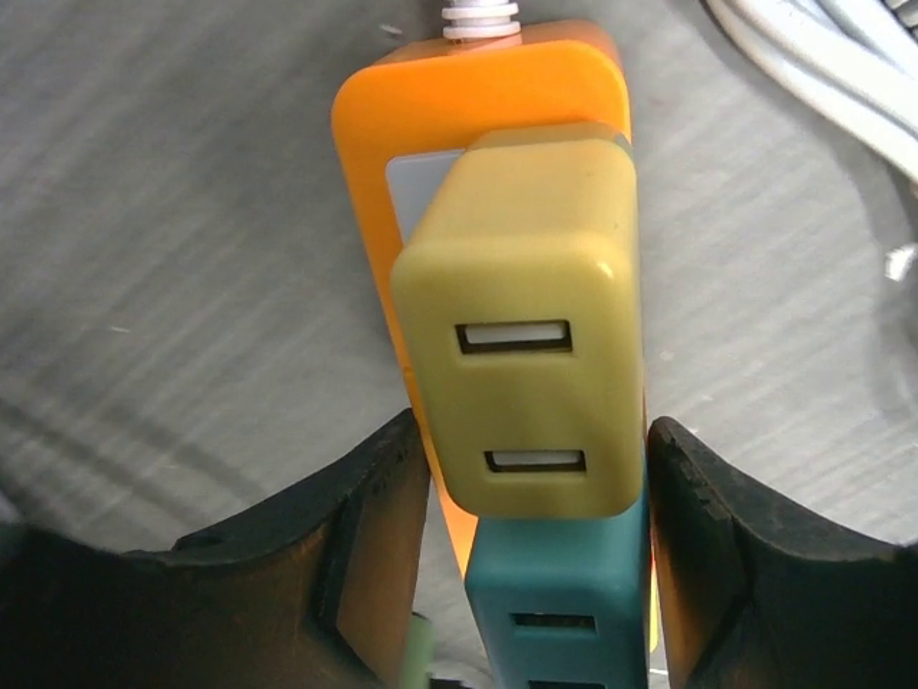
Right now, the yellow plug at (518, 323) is 8 centimetres from the gripper tips.
